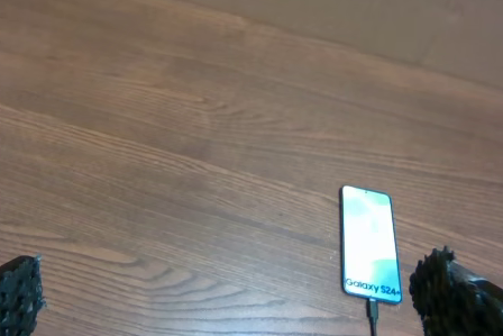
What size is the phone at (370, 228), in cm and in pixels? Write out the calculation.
True size ~ 15.3 cm
Opposite edges: (369, 190), (372, 298)
Apparent size = sqrt((372 - 369)**2 + (298 - 190)**2) = 108 px
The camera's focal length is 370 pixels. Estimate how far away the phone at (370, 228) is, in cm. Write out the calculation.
Distance = focal length * true size / apparent size = 370 * 15.3 / 108 = 52.4 cm
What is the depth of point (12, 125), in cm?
52.6
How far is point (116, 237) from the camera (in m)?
0.453
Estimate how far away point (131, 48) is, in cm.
65.1
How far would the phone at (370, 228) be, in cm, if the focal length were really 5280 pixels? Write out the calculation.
Distance = focal length * true size / apparent size = 5280 * 15.3 / 108 = 748.0 cm
